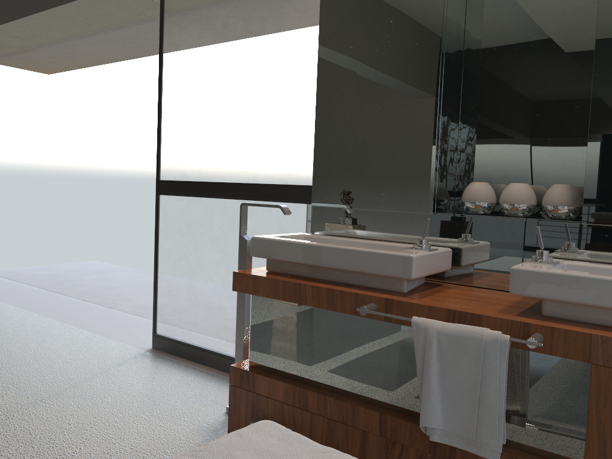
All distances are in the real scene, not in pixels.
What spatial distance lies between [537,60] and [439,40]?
0.40 meters

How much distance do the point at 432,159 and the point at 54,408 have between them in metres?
2.04

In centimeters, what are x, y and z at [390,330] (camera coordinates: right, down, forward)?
(29, 37, 184)

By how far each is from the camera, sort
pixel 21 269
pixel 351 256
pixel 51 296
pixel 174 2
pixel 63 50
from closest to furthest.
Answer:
1. pixel 351 256
2. pixel 51 296
3. pixel 63 50
4. pixel 21 269
5. pixel 174 2

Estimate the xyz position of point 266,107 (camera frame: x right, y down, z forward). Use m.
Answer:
(-0.40, -1.18, 5.34)

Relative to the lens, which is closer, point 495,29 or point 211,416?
point 495,29

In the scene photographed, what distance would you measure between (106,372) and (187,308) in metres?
5.99

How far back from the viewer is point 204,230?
564 cm

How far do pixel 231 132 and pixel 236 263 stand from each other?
140 cm

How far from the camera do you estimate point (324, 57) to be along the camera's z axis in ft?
8.11

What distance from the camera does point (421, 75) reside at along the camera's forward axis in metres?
2.17

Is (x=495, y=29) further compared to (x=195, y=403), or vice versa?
(x=195, y=403)

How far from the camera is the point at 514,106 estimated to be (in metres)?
2.18

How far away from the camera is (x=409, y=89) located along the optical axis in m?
2.20

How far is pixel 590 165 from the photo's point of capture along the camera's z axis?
1.81 metres

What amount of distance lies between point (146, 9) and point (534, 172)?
2995mm

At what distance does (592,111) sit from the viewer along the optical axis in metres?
1.81

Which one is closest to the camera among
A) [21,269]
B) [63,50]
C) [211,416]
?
[211,416]

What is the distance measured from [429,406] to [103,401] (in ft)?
5.53

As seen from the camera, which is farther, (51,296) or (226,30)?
(226,30)

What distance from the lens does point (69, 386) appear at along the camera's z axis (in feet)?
8.95

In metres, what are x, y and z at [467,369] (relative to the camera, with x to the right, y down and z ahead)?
(0.47, 0.42, 1.54)

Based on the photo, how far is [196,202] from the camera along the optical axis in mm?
5788
